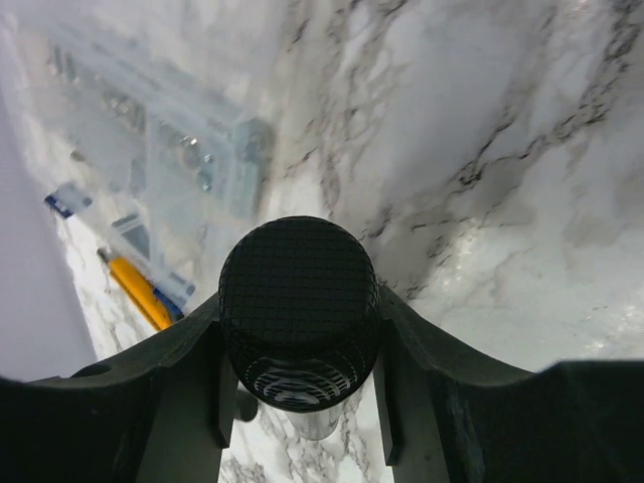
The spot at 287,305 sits 3.4 in from the camera.
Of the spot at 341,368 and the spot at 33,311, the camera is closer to the spot at 341,368.
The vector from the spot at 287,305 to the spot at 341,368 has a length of 0.8 in.
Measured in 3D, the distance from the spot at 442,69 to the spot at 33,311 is 22.1 in.
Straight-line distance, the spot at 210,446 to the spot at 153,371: 1.4 in.
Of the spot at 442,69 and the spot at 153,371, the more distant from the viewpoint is the spot at 442,69.
